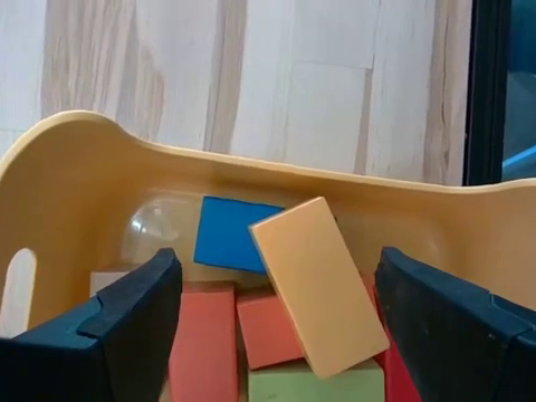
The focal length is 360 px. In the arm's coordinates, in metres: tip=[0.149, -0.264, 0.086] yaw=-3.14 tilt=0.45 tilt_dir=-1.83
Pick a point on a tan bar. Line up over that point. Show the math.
Tan bar: at (317, 284)
Where the gripper would land: (260, 260)
Gap right in the picture ≈ 0.022 m
Gap up in the picture ≈ -0.009 m
Picture right, in the arm's axes = (cos(yaw), sin(yaw)) = (cos(-3.14), sin(-3.14)) = (-1.000, -0.002)
Picture up, in the arm's axes = (-sin(yaw), cos(yaw)) = (0.002, -1.000)
Move = gap right × picture right + gap up × picture up = 0.022 × (-1.000, -0.002) + (-0.009) × (0.002, -1.000) = (-0.022, 0.009) m
Goal = tip + move = (0.149, -0.264) + (-0.022, 0.009) = (0.127, -0.255) m
Distance to move = √((-0.022)² + 0.009²) = 0.024 m
Lined up before the move (within 0.02 m)? 0.024 ≥ 0.02, so no
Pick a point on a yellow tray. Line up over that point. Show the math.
Yellow tray: at (51, 168)
Where the gripper would land: (260, 260)
Gap right in the picture ≈ -0.076 m
Gap up in the picture ≈ 0.033 m
Picture right, in the arm's axes = (cos(yaw), sin(yaw)) = (cos(-3.14), sin(-3.14)) = (-1.000, -0.002)
Picture up, in the arm's axes = (-sin(yaw), cos(yaw)) = (0.002, -1.000)
Move = gap right × picture right + gap up × picture up = -0.076 × (-1.000, -0.002) + 0.033 × (0.002, -1.000) = (0.076, -0.033) m
Goal = tip + move = (0.149, -0.264) + (0.076, -0.033) = (0.225, -0.297) m
Distance to move = √(0.076² + (-0.033)²) = 0.083 m
Lined up before the move (within 0.02 m)? 0.083 ≥ 0.02, so no
